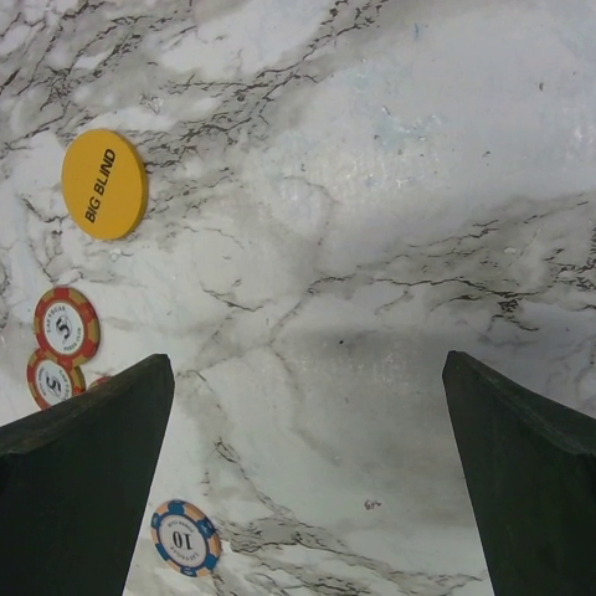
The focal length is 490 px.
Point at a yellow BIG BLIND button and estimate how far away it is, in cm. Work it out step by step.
Pixel: (104, 185)
Endpoints: (104, 129), (104, 240)
Size in pixels = 240 - 129 = 111 px
Actual size ≈ 4.8 cm
Distance = focal length * actual size / size in pixels = 490 * 4.8 / 111 = 21.2 cm
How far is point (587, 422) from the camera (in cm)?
8.8
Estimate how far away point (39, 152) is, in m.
0.229
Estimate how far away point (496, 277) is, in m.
0.160
